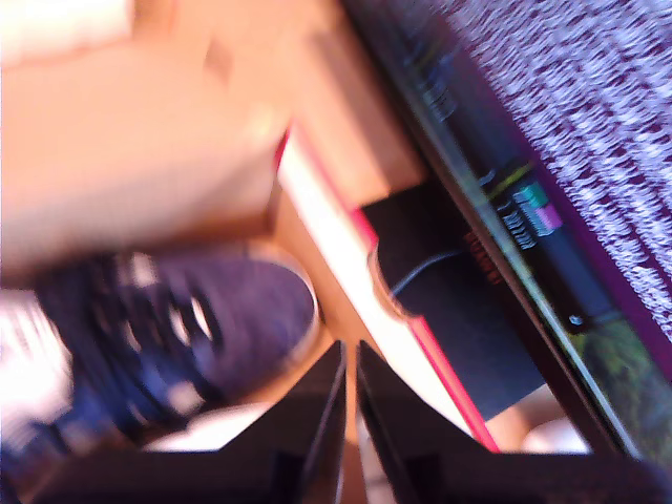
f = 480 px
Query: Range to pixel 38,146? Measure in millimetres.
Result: About 229 mm
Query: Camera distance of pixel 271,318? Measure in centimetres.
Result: About 27.1 cm
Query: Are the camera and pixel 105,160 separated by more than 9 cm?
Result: Yep
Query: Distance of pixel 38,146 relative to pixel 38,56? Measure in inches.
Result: About 6.2 in
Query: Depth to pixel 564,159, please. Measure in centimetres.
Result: About 20.8 cm
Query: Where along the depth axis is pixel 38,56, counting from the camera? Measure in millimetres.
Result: About 340 mm
